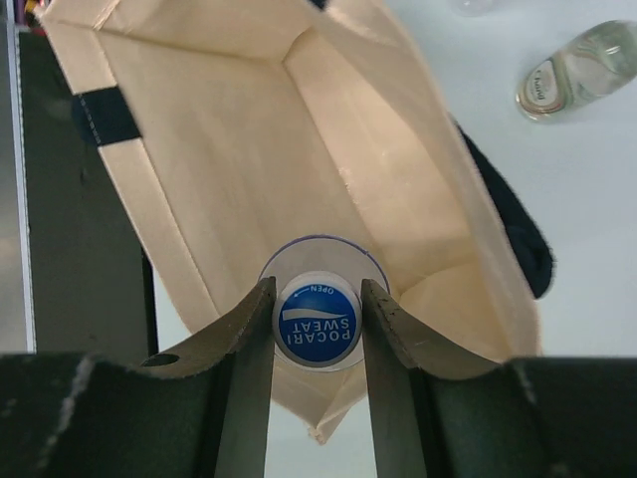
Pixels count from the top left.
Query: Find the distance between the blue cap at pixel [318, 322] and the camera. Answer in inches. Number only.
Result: 4.8
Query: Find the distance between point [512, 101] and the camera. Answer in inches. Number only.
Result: 18.2
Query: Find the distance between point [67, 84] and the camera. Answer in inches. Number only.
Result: 16.6
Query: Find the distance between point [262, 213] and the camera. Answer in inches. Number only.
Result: 13.4
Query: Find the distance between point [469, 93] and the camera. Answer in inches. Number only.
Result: 18.1
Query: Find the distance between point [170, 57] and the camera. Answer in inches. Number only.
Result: 11.6
